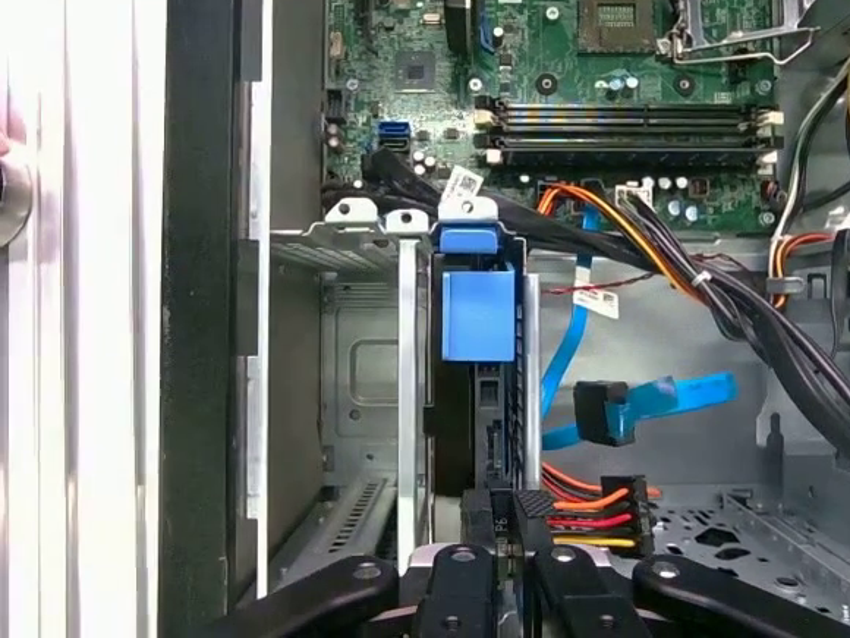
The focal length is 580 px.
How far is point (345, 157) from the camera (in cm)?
31.1
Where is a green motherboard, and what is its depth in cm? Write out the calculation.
Location: (567, 18)
Endpoints: (329, 84), (774, 84)
Size in the image = 774 - 329 = 445 px
True size: about 24.0 cm
Depth = focal length * true size / size in the image = 580 * 24.0 / 445 = 31.3 cm
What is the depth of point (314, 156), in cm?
28.6
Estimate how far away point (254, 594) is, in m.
0.158
